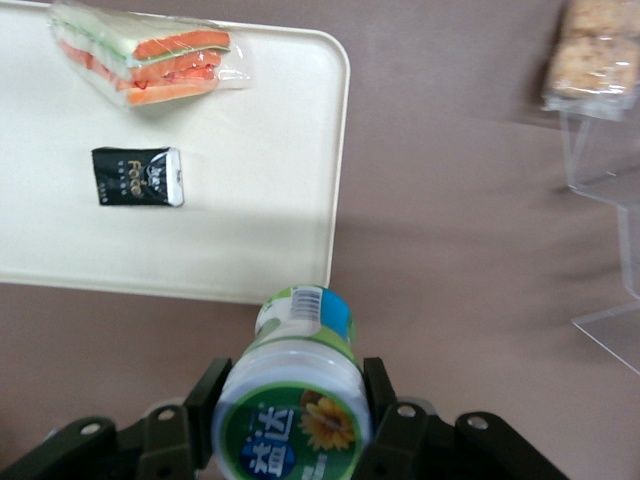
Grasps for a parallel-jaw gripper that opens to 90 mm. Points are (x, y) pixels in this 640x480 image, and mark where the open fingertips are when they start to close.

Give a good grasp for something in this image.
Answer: [[140, 140], [148, 207]]

